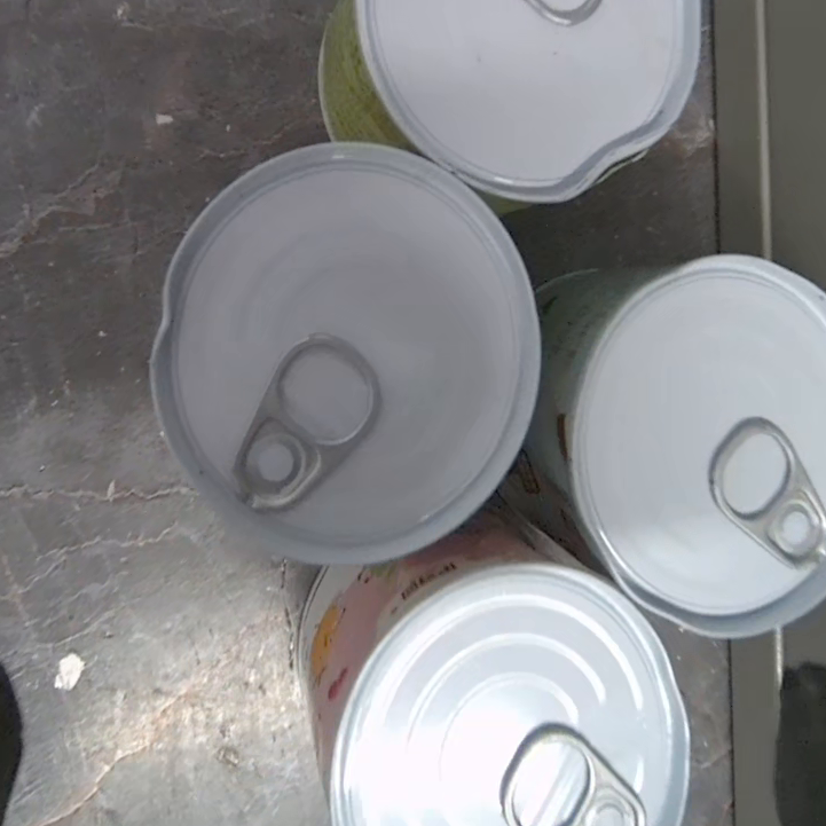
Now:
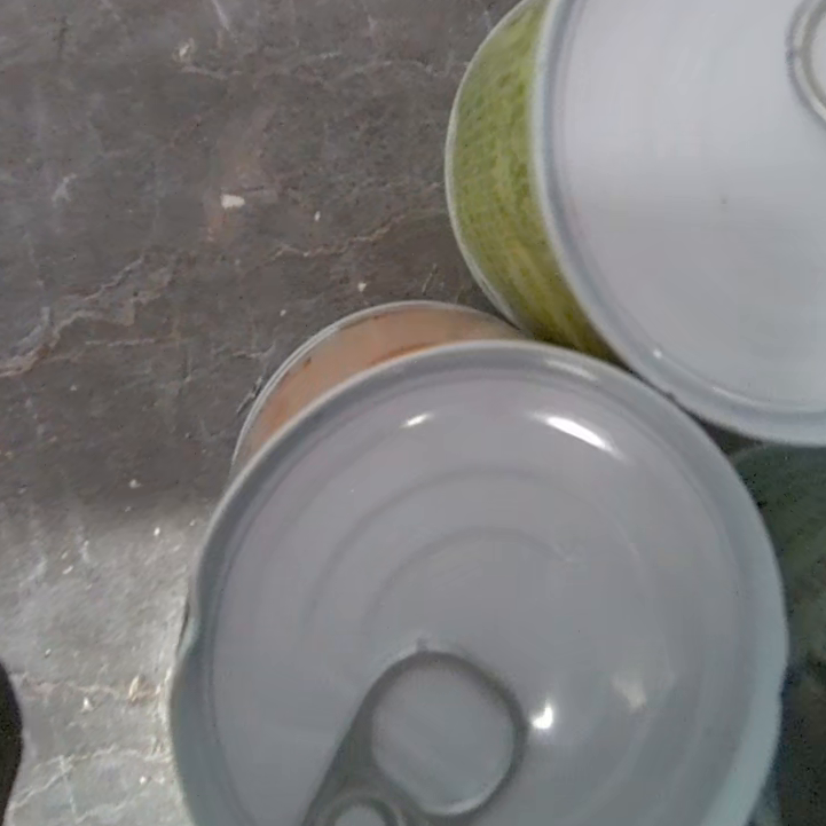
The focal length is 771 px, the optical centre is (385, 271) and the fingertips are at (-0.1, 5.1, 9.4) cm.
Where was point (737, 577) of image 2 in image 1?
[503, 282]
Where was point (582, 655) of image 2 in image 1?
[413, 340]
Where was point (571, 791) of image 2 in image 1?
[413, 431]
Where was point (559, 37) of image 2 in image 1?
out of view
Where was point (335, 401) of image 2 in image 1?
[244, 188]
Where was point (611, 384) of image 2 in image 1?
[417, 170]
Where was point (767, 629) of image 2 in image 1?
[525, 315]
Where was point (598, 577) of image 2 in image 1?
[418, 289]
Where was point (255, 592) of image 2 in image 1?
[202, 313]
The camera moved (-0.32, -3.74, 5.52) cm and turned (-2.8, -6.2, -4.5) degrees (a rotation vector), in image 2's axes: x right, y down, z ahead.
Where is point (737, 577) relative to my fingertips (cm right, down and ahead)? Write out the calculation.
Match in image 1: (503, 282)
Lens distortion: small
With the camera's turn undone = (503, 282) rotated by (2.8, 6.2, 4.5) degrees = (590, 257)
Parallax in y = 257 - 577 = -320 px
Pixels from centre = 257 - 271 = -14 px
Depth = (focal length × move down - pixels from centre × move ahead) / parallax = (771 × (-3.74) - (-14) × 5.52) / (-320) = (-2883.54 - (-77.28)) / (-320) = -2806.26 / (-320) = 8.8 cm
Right of the camera ≈ 4.0 cm
Down from the camera ≈ 3.3 cm
From the fingertips = (right, down, depth) - fingertips = (4.0, 3.3, 8.8) - (-0.1, 5.1, 9.4) = (4.1, -1.8, -0.6) cm
Between the fingers? no
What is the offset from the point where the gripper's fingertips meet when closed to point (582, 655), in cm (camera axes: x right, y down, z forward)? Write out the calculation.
Match in image 1: (413, 340)
Lens distortion: small
With the camera's turn undone = (413, 340) rotated by (2.8, 6.2, 4.5) degrees = (493, 308)
Parallax in y = 308 - 655 = -347 px
Pixels from centre = 308 - 271 = 37 px
Depth = (focal length × move down - pixels from centre × move ahead) / parallax = (771 × (-3.74) - 37 × 5.52) / (-347) = (-2883.54 - 204.24) / (-347) = -3087.78 / (-347) = 8.9 cm
Right of the camera ≈ 2.3 cm
Down from the camera ≈ 4.2 cm
From the fingertips = (right, down, depth) - fingertips = (2.3, 4.2, 8.9) - (-0.1, 5.1, 9.4) = (2.4, -0.9, -0.5) cm
Between the fingers? maybe
